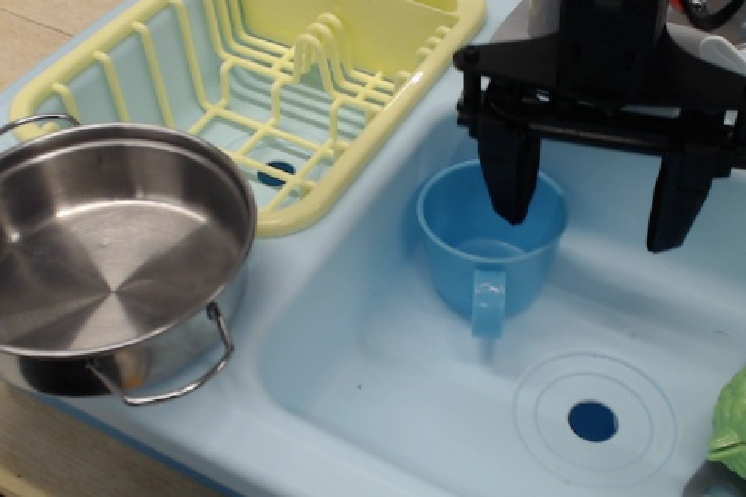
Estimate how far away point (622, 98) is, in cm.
29.6
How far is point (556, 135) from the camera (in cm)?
32.5
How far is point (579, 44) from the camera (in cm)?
28.8
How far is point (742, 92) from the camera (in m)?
0.294
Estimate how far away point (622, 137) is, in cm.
31.6
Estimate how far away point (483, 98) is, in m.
0.330
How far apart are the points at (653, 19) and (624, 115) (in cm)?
4.9
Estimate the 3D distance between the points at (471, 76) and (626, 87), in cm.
5.4
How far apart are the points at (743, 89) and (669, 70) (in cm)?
2.4
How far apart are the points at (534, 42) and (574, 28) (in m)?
0.036
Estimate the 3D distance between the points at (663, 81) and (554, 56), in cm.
3.7
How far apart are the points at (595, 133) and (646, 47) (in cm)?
4.4
